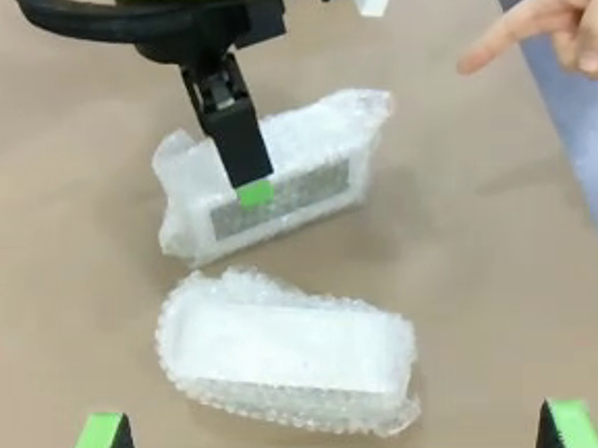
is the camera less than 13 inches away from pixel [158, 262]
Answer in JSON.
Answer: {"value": false}
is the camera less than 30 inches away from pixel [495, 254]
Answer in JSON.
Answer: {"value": true}
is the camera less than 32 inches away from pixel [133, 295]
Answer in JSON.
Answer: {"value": true}
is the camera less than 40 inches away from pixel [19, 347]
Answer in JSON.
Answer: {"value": true}
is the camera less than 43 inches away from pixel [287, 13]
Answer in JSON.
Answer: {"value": true}
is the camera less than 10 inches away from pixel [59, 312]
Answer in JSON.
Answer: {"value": false}
